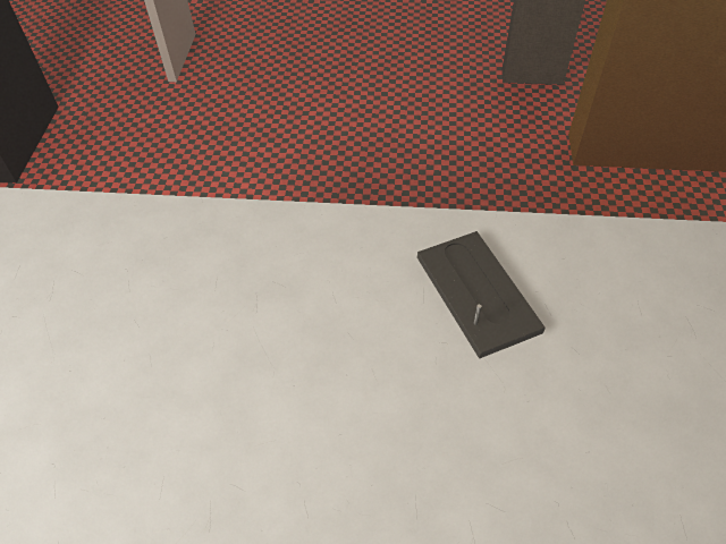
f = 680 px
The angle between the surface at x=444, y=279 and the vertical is 89 degrees.
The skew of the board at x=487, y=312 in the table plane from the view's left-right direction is 67 degrees.
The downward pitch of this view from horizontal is 52 degrees.
